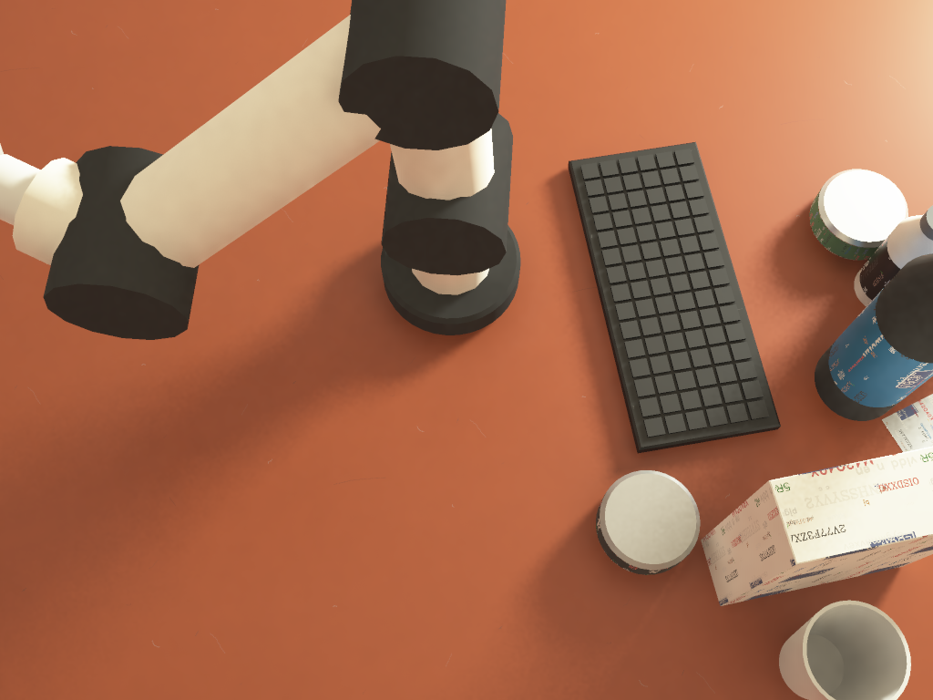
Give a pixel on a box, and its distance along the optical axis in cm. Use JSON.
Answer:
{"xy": [825, 527], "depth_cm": 67.2}

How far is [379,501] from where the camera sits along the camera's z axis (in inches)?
35.22

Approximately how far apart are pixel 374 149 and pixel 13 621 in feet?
1.79

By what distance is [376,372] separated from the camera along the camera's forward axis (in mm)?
939

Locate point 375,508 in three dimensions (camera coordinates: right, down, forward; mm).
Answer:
(-80, 139, 893)

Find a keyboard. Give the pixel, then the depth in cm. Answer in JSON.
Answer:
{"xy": [671, 299], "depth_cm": 94.7}

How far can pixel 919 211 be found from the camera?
100.0 cm

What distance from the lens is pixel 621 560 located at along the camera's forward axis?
33.35 inches

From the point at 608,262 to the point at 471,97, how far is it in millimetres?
374

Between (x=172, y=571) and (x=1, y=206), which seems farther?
(x=172, y=571)

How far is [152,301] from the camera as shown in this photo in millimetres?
698

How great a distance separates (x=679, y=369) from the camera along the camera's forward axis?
0.92m

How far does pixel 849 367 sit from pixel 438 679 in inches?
17.03

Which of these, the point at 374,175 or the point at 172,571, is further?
the point at 374,175

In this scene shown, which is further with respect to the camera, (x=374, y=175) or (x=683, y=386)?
(x=374, y=175)

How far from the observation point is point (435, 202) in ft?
2.52

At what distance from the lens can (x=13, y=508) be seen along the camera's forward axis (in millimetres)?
892

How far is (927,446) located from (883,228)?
0.677 feet

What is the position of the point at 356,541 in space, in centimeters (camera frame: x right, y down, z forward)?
(-9.5, 16.7, 88.2)
